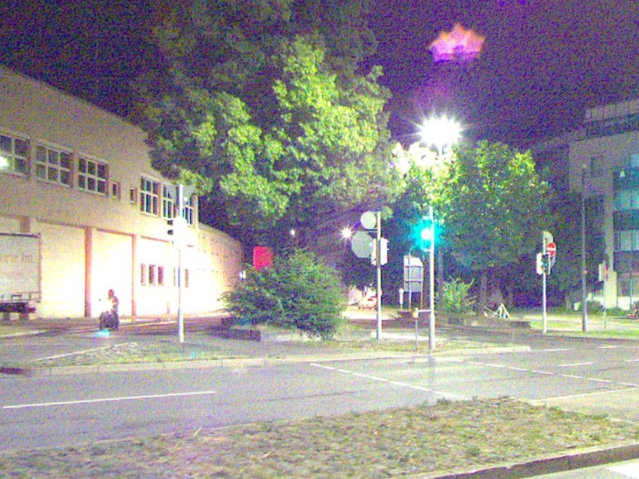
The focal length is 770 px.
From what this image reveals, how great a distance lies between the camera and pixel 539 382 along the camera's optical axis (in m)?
12.4

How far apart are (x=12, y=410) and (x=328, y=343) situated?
42.7 ft

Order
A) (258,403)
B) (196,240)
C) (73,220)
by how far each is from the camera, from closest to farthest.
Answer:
(258,403)
(73,220)
(196,240)

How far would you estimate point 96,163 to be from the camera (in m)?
46.0

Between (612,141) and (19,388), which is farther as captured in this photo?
(612,141)

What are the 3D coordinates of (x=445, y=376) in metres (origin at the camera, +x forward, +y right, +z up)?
(12.89, 2.14, -2.24)

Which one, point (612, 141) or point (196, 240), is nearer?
point (196, 240)

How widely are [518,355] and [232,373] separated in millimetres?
7813

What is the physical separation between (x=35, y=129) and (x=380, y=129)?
20167 millimetres

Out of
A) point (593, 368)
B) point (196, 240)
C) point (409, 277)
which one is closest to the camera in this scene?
point (593, 368)

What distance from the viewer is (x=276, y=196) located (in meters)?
22.2

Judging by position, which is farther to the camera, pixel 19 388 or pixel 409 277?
pixel 409 277

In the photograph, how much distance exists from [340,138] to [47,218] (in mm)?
23364

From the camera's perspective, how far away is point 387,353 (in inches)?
683

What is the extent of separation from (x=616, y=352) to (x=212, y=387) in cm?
1234

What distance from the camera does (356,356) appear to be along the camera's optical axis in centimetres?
1668

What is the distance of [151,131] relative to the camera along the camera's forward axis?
25813 mm

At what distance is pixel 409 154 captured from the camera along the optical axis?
47937 millimetres

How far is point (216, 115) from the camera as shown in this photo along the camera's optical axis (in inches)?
917

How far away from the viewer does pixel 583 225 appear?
7311cm

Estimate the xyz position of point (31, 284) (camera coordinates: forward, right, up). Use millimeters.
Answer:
(33155, -12493, -1890)

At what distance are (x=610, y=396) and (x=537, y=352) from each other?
851 centimetres

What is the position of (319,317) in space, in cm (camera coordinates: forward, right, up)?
(2448, -1, -243)
